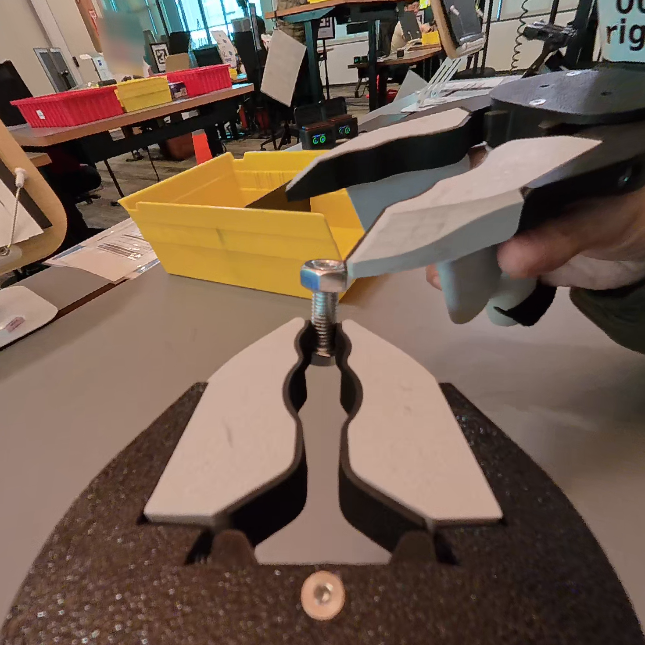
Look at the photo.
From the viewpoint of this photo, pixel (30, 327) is 42.4 centimetres away.
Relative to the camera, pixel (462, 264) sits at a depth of 13.1 centimetres.
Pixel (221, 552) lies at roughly 5.4 centimetres from the camera.
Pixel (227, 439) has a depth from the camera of 7.6 centimetres.
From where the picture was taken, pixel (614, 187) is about 11.7 centimetres away.
